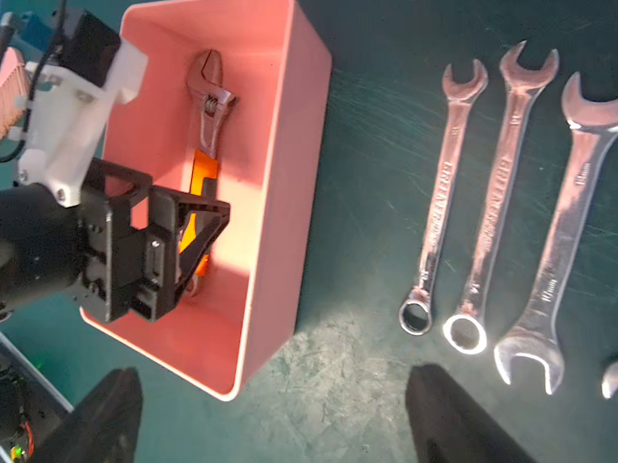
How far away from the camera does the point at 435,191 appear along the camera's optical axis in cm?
26.3

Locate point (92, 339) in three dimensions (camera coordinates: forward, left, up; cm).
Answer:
(40.4, 23.5, -10.8)

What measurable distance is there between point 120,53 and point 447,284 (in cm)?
23.4

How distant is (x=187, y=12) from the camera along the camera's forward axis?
256 millimetres

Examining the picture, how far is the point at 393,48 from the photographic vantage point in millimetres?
272

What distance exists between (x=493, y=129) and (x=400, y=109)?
0.058m

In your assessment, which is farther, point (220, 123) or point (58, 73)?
point (220, 123)

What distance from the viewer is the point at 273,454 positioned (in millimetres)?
314

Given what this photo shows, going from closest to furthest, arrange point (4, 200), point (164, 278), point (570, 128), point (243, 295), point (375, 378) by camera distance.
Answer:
1. point (4, 200)
2. point (164, 278)
3. point (570, 128)
4. point (375, 378)
5. point (243, 295)

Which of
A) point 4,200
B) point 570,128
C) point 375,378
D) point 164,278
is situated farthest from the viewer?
point 375,378

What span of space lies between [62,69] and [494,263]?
260 millimetres

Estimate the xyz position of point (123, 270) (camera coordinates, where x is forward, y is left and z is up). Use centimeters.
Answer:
(19.5, 9.8, -1.9)

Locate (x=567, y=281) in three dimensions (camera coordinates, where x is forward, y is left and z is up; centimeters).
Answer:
(23.8, -14.1, -2.4)

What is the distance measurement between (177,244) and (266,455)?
19.1 centimetres

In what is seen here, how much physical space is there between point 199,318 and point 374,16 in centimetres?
25.9

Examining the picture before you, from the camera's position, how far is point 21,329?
458 millimetres

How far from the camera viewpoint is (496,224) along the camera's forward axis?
0.820 feet

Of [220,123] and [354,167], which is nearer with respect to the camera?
[354,167]

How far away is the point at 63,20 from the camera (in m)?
0.172

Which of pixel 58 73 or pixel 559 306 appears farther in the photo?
pixel 559 306

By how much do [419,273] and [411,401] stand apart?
16.8 centimetres

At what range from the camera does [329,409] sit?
0.295 meters

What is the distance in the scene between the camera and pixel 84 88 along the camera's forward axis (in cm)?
17.8
